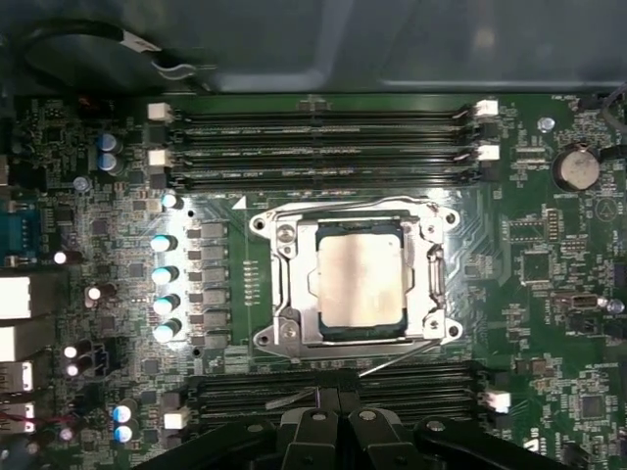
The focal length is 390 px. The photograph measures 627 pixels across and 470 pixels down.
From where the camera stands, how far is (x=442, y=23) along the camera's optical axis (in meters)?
0.14

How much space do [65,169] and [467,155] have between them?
0.633ft

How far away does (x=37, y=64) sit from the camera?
0.473ft

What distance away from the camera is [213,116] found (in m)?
0.18

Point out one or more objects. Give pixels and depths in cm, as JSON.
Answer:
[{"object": "socket", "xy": [284, 283], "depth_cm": 18.5}, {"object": "green motherboard", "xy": [548, 293], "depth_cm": 19.9}, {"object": "cpu", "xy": [358, 279], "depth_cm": 18.4}]

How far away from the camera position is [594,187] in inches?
7.91

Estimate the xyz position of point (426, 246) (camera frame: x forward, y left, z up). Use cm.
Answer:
(18.9, -5.5, -0.3)

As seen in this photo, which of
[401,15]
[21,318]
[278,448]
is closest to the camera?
[278,448]

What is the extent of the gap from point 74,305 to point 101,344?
2.6 centimetres

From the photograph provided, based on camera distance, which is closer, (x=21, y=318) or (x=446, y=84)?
(x=21, y=318)

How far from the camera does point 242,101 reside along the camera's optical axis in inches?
7.36

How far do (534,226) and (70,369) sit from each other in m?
0.23

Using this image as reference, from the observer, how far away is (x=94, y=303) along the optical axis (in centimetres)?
18.1

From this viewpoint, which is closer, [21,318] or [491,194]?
[21,318]

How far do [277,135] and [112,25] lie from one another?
0.259 feet

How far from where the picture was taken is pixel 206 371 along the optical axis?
18.8 cm

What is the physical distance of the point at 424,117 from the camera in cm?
19.2

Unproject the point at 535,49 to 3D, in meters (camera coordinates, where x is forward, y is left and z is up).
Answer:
(0.155, -0.090, 0.077)
